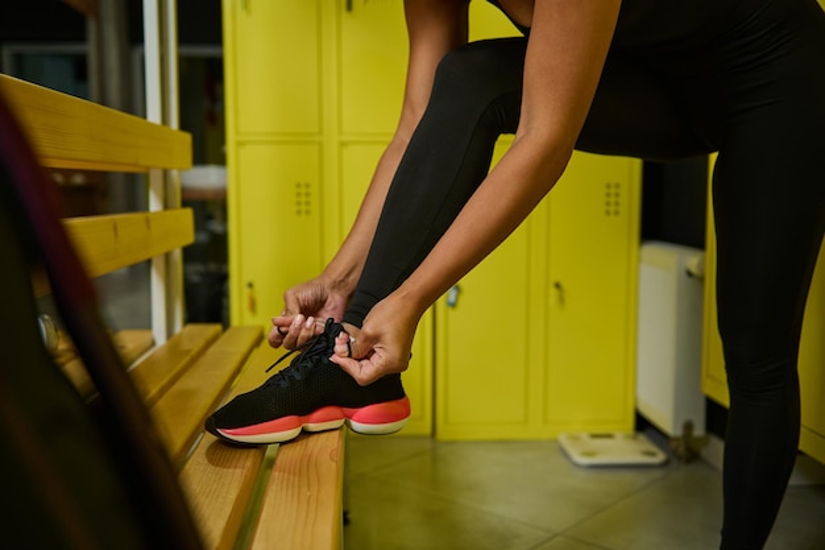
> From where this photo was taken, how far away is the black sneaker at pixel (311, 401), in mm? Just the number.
1775
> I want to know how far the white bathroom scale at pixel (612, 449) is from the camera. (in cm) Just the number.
318.2
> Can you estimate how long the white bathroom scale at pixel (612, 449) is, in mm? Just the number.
272
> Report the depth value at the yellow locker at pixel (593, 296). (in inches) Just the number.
134.3
